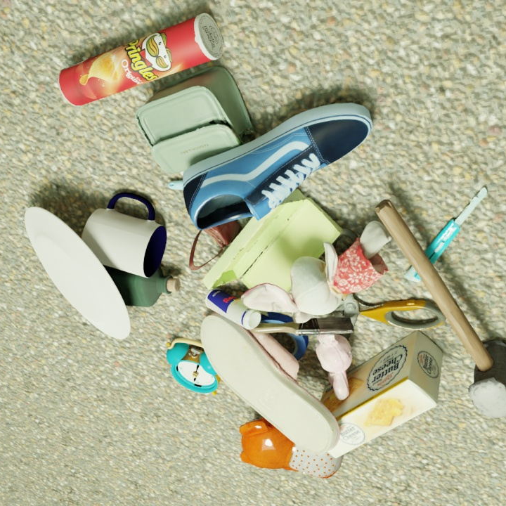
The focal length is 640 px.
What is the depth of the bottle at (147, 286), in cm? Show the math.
Edges: (113, 282), (180, 284)
Real size across the line of sight ≈ 10.1 cm
Size in pixels = sqrt((180 - 113)^2 + (284 - 282)^2) = 67 px
Depth = focal length * real size / size in pixels = 640 * 10.1 / 67 = 96.5 cm
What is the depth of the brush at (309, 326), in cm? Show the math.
Edges: (252, 329), (353, 326)
Real size across the line of sight ≈ 14.4 cm
Size in pixels = sqrt((353 - 252)^2 + (329 - 326)^2) = 101 px
Depth = focal length * real size / size in pixels = 640 * 14.4 / 101 = 91.2 cm
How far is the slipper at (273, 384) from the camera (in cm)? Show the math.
Edges: (202, 322), (331, 449)
Real size across the line of sight ≈ 27.0 cm
Size in pixels = sqrt((331 - 202)^2 + (449 - 322)^2) = 181 px
Depth = focal length * real size / size in pixels = 640 * 27.0 / 181 = 95.5 cm
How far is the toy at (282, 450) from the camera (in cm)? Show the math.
Edges: (239, 431), (338, 469)
Real size across the line of sight ≈ 17.7 cm
Size in pixels = sqrt((338 - 239)^2 + (469 - 431)^2) = 106 px
Depth = focal length * real size / size in pixels = 640 * 17.7 / 106 = 106.9 cm
